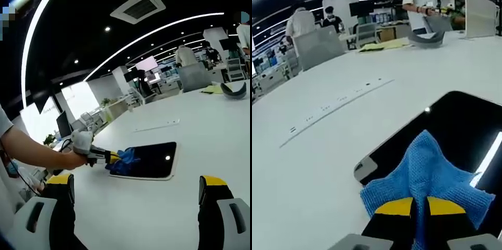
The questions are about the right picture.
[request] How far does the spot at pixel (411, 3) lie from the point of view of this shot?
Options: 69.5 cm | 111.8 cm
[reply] 111.8 cm
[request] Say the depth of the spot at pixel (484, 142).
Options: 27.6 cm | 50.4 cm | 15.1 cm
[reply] 15.1 cm
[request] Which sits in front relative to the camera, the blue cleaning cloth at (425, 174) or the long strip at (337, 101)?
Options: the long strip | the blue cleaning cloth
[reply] the blue cleaning cloth
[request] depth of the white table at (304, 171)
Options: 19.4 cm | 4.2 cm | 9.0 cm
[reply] 19.4 cm
